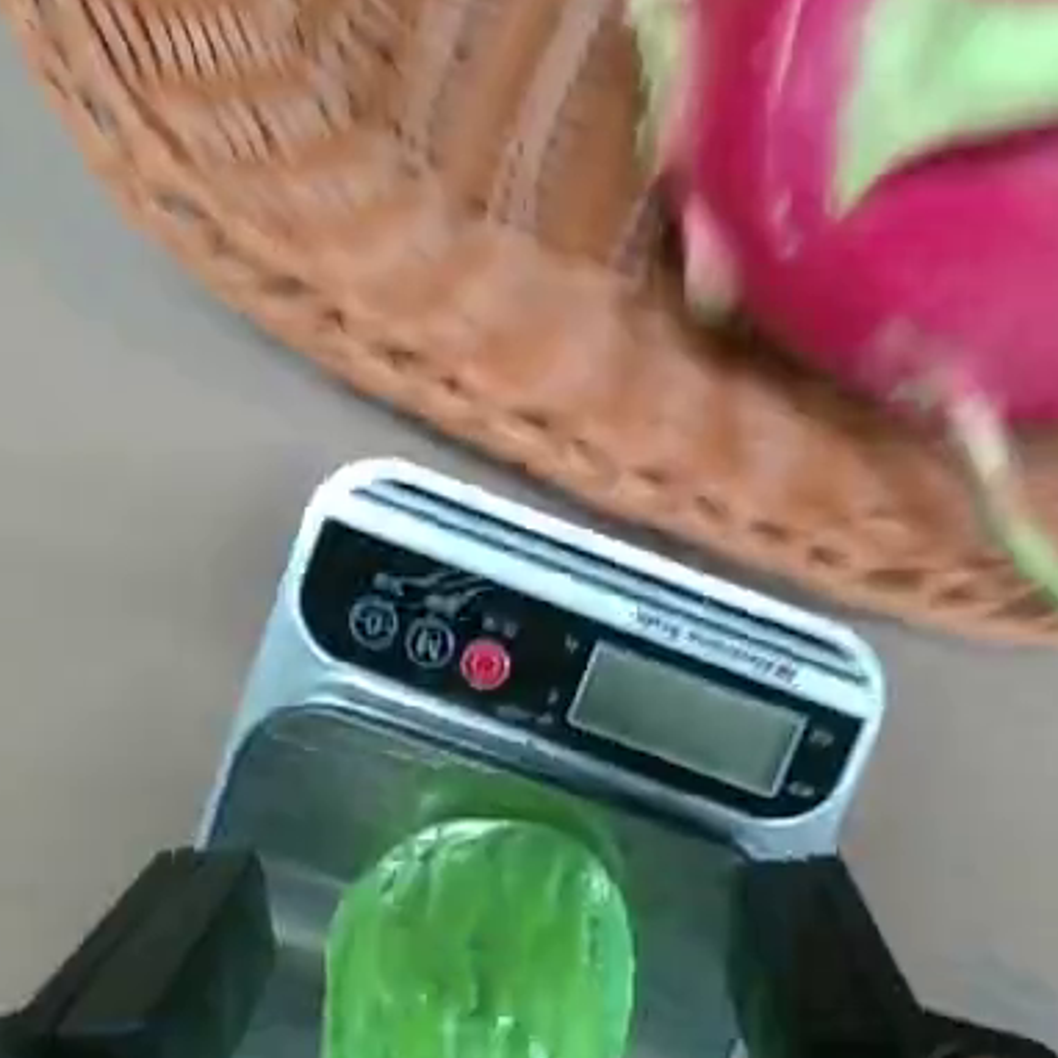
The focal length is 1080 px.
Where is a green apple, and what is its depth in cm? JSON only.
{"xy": [477, 995], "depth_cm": 19.3}
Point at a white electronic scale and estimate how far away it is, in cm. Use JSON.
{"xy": [513, 782], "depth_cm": 26.0}
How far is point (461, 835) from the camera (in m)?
0.22
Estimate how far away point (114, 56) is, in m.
0.21
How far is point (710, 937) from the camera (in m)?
0.27
